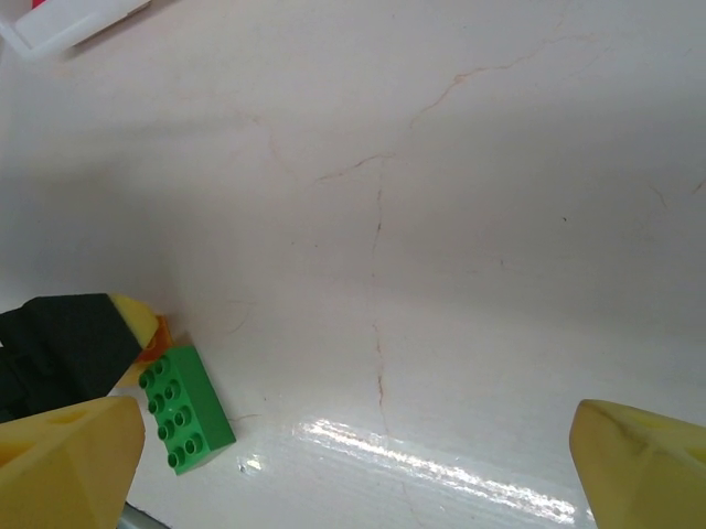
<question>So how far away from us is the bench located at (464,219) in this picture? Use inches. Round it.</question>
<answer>Its depth is about 7 inches.</answer>
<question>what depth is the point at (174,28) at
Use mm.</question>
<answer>296 millimeters.</answer>
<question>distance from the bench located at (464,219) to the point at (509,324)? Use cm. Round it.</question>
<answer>Close to 5 centimeters.</answer>
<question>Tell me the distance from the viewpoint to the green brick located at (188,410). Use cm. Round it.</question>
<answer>24 centimeters.</answer>
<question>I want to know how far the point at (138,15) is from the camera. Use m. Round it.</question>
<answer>About 0.32 meters.</answer>
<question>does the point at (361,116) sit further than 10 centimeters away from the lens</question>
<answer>Yes.</answer>
